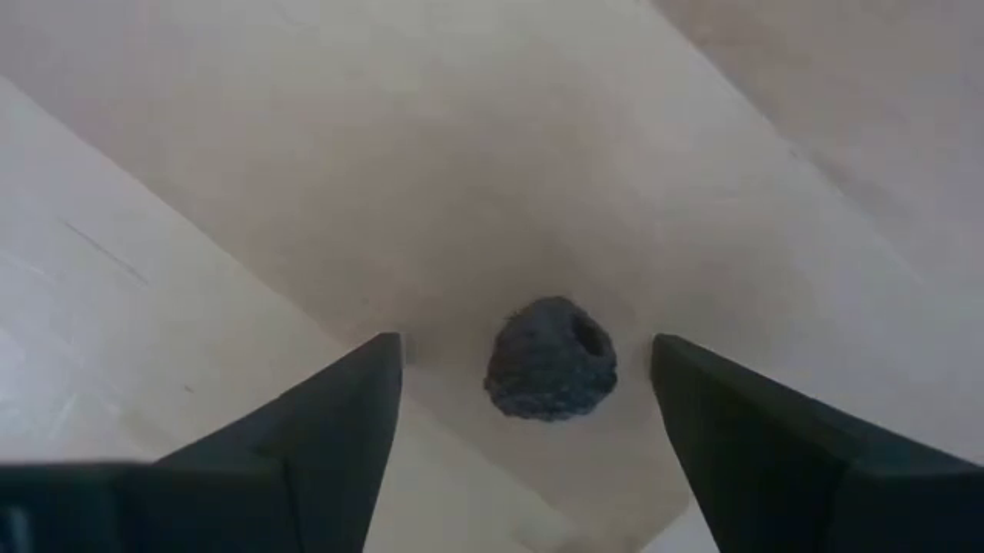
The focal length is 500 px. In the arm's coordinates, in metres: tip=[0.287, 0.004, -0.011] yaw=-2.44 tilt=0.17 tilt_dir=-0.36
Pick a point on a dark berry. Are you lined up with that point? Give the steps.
Dark berry: pixel (552, 364)
Where the gripper would land: (538, 357)
Error right in the picture ~ 0.003 m
Error up in the picture ~ 0.002 m
Picture right, in the arm's axes = (cos(yaw), sin(yaw)) = (cos(-2.44), sin(-2.44)) = (-0.764, -0.645)
Picture up, in the arm's axes = (-sin(yaw), cos(yaw)) = (0.645, -0.764)
Move = error right * picture right + error up * picture up = 0.003 * (-0.764, -0.645) + 0.002 * (0.645, -0.764) = (-0.001, -0.003) m
New position = tip + move = (0.287, 0.004) + (-0.001, -0.003) = (0.286, 0.001) m
Length of the move = sqrt((-0.001)**2 + (-0.003)**2) = 0.003 m
Lined up (within 0.02 m)? 0.003 < 0.02, so yes
